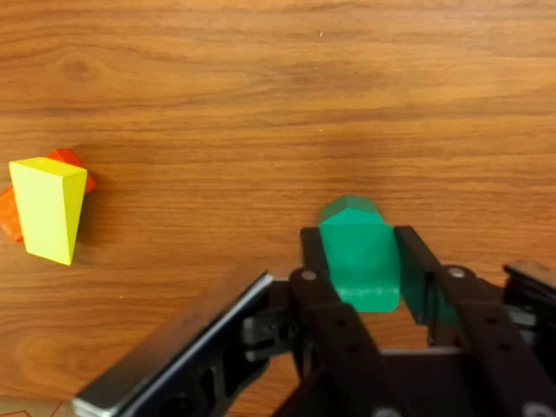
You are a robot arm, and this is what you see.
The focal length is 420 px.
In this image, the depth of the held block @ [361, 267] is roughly 16.0 centimeters.
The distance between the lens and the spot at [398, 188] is 23.5 centimeters.
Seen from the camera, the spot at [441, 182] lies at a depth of 23.1 centimeters.
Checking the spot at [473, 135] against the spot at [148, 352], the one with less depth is the spot at [148, 352].
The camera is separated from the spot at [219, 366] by 10.6 centimeters.
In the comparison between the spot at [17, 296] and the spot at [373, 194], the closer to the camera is the spot at [373, 194].
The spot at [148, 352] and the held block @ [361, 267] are 9.0 centimeters apart.
